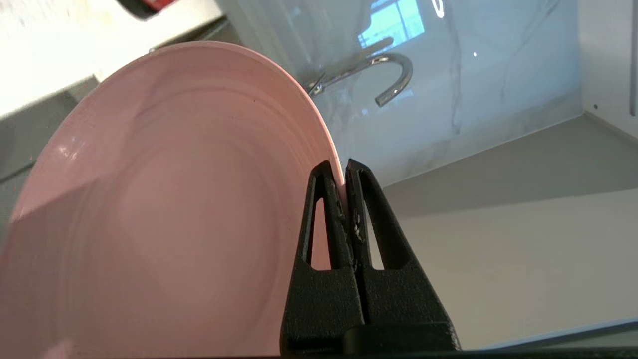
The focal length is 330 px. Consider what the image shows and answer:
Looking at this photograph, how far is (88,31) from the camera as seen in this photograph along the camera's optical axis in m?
0.348

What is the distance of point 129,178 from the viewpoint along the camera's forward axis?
204mm

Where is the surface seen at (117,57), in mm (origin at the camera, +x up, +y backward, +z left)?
(148, -375, 236)

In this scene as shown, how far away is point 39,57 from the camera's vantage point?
283mm

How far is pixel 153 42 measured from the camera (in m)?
0.452

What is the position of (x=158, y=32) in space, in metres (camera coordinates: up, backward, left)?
(0.223, -0.474, 0.237)

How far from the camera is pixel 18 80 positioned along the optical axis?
25.8 cm

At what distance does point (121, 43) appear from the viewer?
1.278ft

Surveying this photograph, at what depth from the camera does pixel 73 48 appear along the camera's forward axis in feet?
1.047

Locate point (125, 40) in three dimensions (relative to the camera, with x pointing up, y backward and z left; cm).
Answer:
(17.8, -39.9, 24.1)

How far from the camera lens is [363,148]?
106.6 cm

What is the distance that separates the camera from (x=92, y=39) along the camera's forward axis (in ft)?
1.141
